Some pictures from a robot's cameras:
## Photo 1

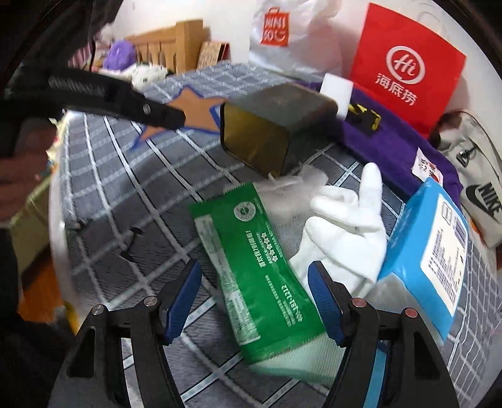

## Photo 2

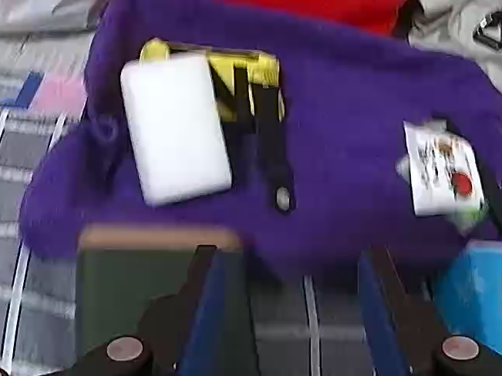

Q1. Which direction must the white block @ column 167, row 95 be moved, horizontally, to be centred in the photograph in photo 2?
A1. right

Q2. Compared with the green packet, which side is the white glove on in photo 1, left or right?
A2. right

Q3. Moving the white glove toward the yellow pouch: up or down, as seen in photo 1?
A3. up

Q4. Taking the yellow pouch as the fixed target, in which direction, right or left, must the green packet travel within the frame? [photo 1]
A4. right

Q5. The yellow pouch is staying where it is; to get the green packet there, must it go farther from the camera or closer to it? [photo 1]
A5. farther

